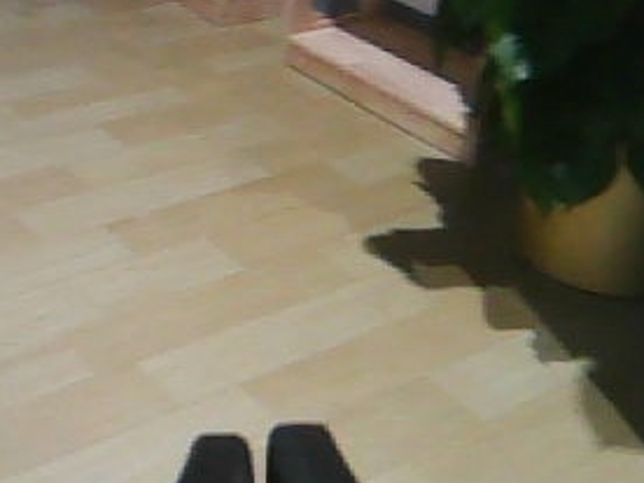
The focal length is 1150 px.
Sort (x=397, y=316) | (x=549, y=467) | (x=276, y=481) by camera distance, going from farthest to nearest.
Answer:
1. (x=397, y=316)
2. (x=549, y=467)
3. (x=276, y=481)

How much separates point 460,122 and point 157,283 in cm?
77.7

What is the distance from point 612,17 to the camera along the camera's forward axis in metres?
1.544

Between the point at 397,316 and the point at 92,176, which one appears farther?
the point at 92,176

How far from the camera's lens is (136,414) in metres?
1.560

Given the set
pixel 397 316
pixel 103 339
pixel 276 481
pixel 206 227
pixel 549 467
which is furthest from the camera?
pixel 206 227

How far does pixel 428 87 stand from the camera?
245.0cm

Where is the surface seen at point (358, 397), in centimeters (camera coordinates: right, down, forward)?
(5.1, 22.1, 163.7)

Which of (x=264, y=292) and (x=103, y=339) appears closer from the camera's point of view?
(x=103, y=339)

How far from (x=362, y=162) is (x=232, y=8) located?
0.782m

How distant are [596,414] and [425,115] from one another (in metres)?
0.878

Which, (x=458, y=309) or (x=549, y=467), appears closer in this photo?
(x=549, y=467)

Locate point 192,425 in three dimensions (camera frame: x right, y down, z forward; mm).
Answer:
(-173, 248, 1546)

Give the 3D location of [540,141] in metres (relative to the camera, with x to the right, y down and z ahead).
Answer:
(0.312, -0.144, 1.676)

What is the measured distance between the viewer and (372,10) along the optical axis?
2.799 metres

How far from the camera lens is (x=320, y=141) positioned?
92.16 inches

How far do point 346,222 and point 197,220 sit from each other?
0.265 metres

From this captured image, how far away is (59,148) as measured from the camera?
2.230m

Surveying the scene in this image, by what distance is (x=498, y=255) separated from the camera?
79.04 inches

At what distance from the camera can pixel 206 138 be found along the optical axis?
7.582ft

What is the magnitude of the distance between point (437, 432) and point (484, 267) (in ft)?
1.484

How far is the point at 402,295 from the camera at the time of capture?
6.145 ft

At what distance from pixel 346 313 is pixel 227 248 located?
0.263 metres
